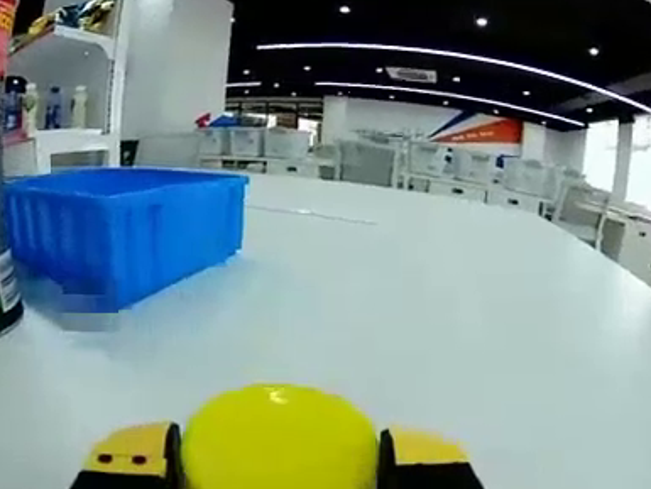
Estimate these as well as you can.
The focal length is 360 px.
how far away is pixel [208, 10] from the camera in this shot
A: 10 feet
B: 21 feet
A
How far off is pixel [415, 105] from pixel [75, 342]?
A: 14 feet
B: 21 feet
B
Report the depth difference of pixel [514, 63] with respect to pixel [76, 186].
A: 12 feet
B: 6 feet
A
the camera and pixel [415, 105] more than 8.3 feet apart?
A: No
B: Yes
B
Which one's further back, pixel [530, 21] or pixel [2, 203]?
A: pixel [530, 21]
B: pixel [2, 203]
A
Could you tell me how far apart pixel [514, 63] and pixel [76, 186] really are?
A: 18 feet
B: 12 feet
A
